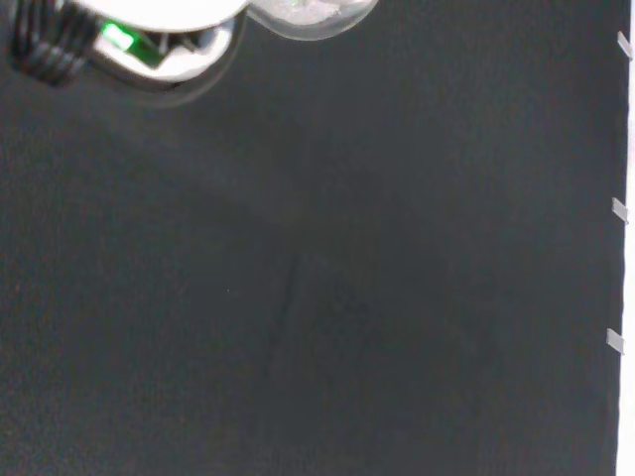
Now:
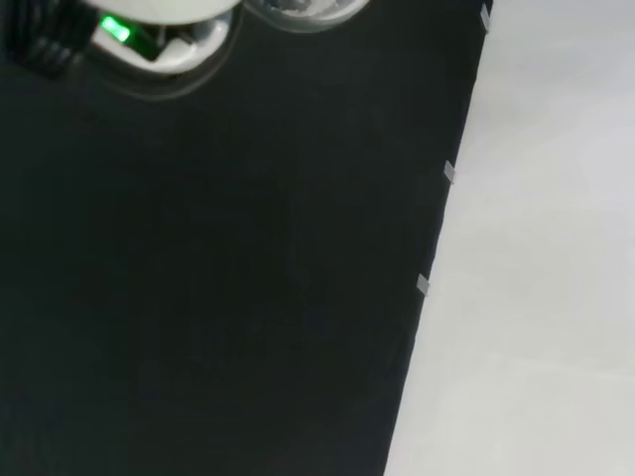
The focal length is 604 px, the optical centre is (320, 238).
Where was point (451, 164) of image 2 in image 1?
[621, 202]
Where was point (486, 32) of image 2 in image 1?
[629, 59]
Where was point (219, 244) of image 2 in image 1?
[356, 309]
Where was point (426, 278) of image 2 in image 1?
[618, 333]
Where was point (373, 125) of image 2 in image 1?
[512, 170]
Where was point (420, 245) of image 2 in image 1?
[600, 295]
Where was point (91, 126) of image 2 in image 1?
[210, 204]
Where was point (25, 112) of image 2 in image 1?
[146, 198]
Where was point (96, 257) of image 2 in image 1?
[229, 330]
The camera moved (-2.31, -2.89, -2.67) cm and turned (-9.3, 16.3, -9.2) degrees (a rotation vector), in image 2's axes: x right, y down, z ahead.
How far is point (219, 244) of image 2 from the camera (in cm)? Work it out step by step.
Match in image 1: (356, 309)
Lens distortion: small
Corrected for the turn = (356, 309) rotated by (9.3, -16.3, 9.2) degrees = (178, 202)
Disparity in y = 202 - 244 = -42 px
Pixels from centre = 202 - 238 = -36 px
Depth = (focal length * move down - pixels from centre * move ahead) / disparity = (604 * (-2.89) - (-36) * (-2.67)) / (-42) = (-1745.56 - 96.12) / (-42) = -1841.68 / (-42) = 43.8 cm
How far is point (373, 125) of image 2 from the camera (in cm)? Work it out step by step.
Match in image 1: (512, 170)
Lens distortion: small
Corrected for the turn = (512, 170) rotated by (9.3, -16.3, 9.2) degrees = (353, 92)
Disparity in y = 92 - 125 = -33 px
Pixels from centre = 92 - 238 = -146 px
Depth = (focal length * move down - pixels from centre * move ahead) / disparity = (604 * (-2.89) - (-146) * (-2.67)) / (-33) = (-1745.56 - 389.82) / (-33) = -2135.38 / (-33) = 64.7 cm
